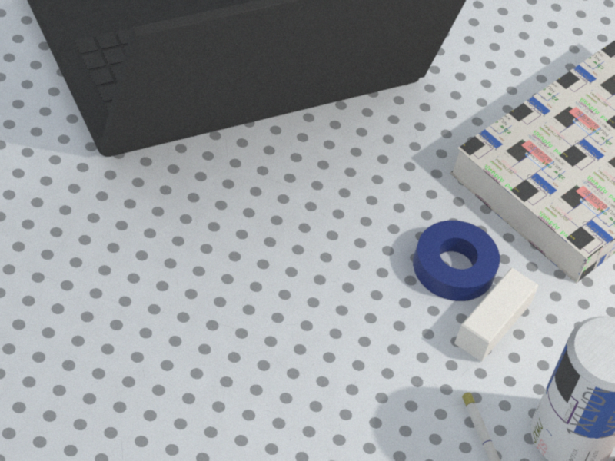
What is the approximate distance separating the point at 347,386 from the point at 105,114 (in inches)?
12.58

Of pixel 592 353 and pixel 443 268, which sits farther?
pixel 443 268

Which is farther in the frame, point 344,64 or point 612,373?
point 344,64

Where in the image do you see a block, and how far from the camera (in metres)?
[496,314], 1.489 metres

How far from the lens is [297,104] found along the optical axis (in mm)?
1614

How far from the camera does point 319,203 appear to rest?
1570mm

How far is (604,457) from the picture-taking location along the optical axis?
1.44 meters

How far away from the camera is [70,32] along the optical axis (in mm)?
1630

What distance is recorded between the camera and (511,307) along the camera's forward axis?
58.89 inches

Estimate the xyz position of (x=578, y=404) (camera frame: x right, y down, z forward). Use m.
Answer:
(0.198, 0.127, 1.376)

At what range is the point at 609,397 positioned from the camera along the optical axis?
1357 millimetres

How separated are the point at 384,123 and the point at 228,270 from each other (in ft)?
0.71

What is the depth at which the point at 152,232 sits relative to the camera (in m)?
1.53

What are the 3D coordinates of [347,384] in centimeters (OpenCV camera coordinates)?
(3.1, 12.0, 146.3)

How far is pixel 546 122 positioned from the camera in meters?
1.62

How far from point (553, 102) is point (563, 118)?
1.9 cm

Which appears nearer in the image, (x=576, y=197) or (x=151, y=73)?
(x=151, y=73)

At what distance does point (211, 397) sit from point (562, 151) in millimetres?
385

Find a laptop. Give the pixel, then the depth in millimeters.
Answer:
(230, 59), 1488 millimeters
